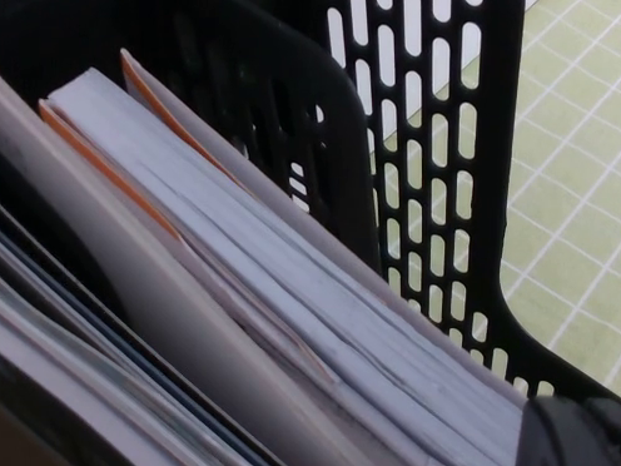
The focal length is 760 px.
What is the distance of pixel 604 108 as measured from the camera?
0.63 m

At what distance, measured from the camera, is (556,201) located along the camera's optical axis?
56.0 centimetres

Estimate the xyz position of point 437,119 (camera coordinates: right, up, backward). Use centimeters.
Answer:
(5.2, 4.7, -32.0)

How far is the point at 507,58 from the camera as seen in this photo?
27.8cm

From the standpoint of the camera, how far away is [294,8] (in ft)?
1.06

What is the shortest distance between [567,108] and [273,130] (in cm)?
42.4

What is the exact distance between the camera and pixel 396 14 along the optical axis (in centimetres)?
30.1

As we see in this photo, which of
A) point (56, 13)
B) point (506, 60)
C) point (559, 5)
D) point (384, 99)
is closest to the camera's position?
point (56, 13)

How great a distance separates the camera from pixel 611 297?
0.51m

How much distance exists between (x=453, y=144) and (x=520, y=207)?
0.823ft

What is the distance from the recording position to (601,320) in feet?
1.63

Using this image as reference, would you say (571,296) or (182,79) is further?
(571,296)

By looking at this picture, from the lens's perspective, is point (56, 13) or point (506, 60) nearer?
point (56, 13)

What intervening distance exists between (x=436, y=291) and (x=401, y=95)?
108 millimetres

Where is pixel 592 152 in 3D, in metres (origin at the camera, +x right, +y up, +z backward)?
(0.215, 0.061, -0.599)

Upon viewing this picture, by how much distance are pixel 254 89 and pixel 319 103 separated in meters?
0.03

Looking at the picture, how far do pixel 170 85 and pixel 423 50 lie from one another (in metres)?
0.10

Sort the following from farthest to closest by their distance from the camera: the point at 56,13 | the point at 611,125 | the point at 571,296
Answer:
the point at 611,125
the point at 571,296
the point at 56,13

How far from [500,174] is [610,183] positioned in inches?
12.03

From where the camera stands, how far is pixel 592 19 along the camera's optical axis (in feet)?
2.33

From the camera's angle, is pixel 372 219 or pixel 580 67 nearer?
pixel 372 219

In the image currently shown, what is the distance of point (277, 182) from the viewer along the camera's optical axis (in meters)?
0.28

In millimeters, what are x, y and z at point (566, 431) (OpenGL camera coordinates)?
(34, -26, -102)
